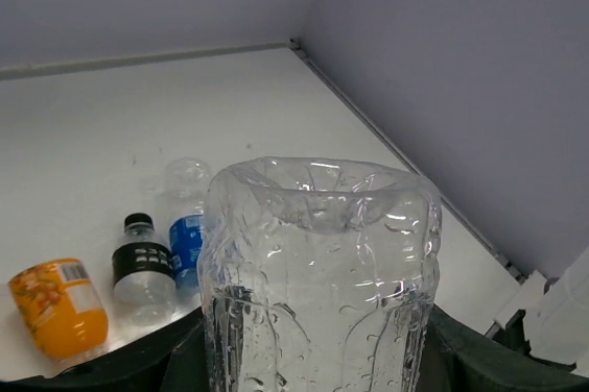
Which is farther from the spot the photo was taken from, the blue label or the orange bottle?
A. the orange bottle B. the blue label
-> B
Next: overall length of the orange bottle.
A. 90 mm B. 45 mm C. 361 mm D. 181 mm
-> A
